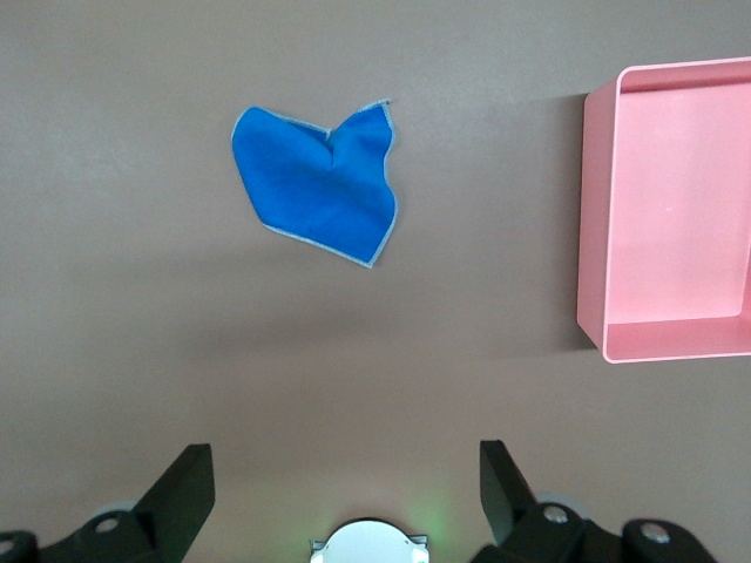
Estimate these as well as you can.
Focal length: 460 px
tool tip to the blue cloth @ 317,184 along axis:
0.414 m
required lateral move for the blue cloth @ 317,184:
Left
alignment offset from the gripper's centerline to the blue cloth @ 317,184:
Left: 0.060 m, up: 0.134 m
